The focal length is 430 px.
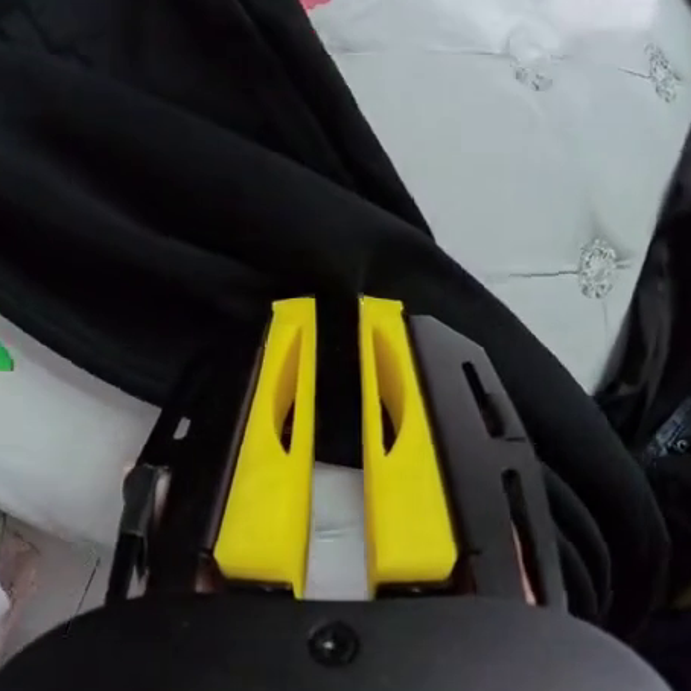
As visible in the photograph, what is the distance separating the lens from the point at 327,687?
42 millimetres

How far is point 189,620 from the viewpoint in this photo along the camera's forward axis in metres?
0.048

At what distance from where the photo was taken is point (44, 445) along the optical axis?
0.199 metres

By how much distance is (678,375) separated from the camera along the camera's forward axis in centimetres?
26.5

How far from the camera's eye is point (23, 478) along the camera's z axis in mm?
202

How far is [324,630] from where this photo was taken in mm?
49
